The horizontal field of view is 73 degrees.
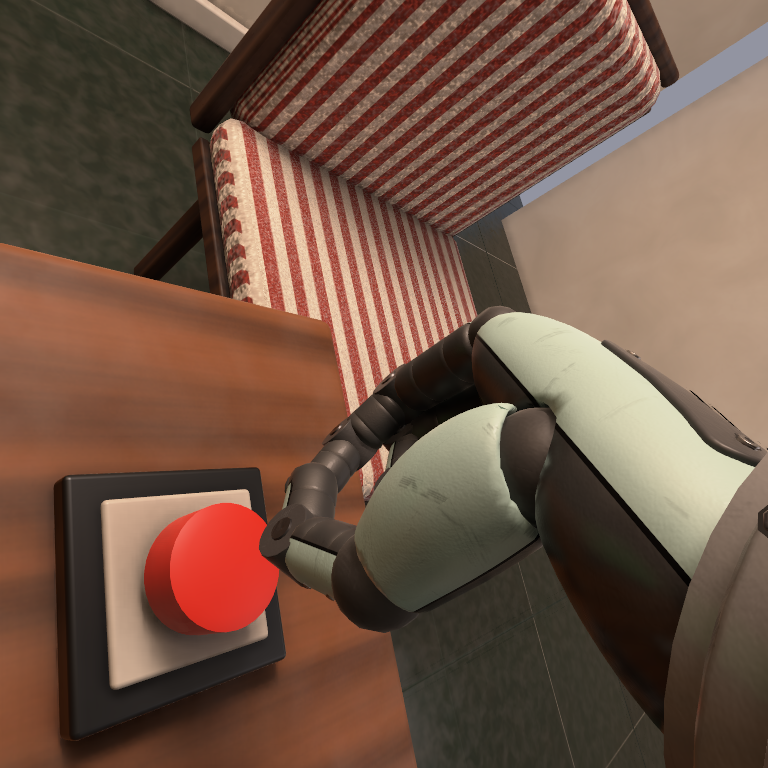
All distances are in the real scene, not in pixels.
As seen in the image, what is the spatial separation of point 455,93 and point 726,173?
2.269 metres

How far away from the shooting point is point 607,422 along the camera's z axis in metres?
0.069

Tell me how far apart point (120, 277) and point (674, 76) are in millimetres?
1270

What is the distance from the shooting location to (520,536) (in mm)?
77

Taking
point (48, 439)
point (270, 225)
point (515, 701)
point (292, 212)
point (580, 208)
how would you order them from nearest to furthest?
point (48, 439) → point (270, 225) → point (292, 212) → point (515, 701) → point (580, 208)

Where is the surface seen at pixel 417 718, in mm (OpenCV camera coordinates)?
(89, 888, 1375)

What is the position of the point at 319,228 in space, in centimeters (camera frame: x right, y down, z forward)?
(-12.1, -29.3, 97.5)

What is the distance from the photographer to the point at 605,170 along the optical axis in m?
2.919

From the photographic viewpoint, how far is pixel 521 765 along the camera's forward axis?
5.307ft

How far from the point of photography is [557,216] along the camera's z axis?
3082 millimetres

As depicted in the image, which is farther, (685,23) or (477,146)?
(685,23)

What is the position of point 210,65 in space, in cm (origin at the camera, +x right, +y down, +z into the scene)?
(-56.7, -104.0, 169.2)

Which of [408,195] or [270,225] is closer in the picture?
[270,225]

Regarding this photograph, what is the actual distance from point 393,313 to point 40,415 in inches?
34.00

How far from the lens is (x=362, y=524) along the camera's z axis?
0.093 metres

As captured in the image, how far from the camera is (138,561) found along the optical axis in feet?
0.727

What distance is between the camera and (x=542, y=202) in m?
3.153

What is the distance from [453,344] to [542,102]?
1.076m

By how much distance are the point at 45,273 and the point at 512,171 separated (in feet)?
3.723

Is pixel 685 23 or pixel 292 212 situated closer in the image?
pixel 292 212

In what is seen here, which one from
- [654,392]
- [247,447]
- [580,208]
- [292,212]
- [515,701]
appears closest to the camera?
[654,392]

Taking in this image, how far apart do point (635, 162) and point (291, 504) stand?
327.1 cm

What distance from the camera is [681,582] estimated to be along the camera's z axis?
52 millimetres
